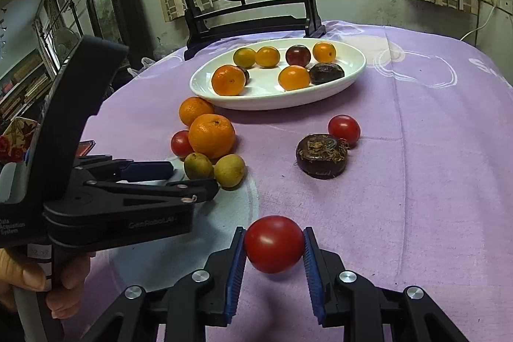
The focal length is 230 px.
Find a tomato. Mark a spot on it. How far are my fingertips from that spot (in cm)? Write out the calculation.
Where the fingertips would meet: pixel (277, 238), depth: about 12.9 cm
Tomato: pixel (274, 240), depth: about 10.1 cm
Ahead = object depth - fingertip depth = 10.1 - 12.9 = -2.8 cm
Right of the fingertips: about -0.1 cm
Down from the fingertips: about -0.7 cm
Distance = sqrt(ahead^2 + right^2 + down^2) = sqrt((-2.8)^2 + (-0.1)^2 + (-0.7)^2) = 2.9 cm
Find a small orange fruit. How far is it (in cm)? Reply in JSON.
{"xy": [324, 52], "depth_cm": 30.6}
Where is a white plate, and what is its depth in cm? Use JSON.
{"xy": [252, 97], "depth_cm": 21.4}
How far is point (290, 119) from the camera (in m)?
0.243
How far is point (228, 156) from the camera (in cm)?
18.7
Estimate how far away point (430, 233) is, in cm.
12.7
